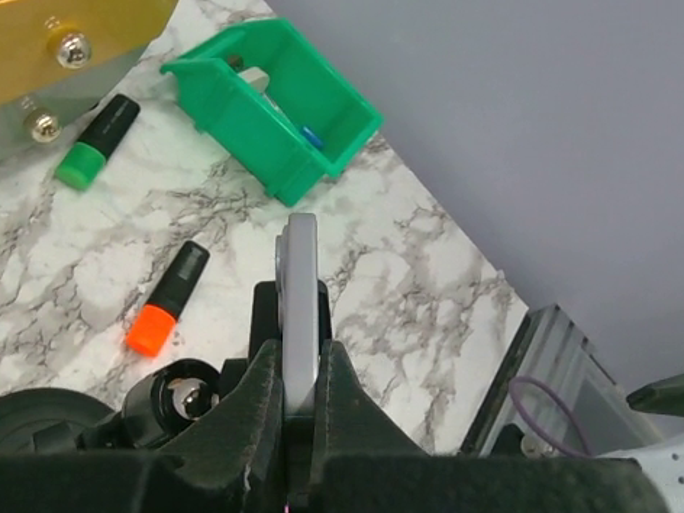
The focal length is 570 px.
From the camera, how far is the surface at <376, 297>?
Around 0.578 m

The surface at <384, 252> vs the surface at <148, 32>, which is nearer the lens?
The surface at <148, 32>

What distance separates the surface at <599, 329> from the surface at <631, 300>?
Around 0.063 m

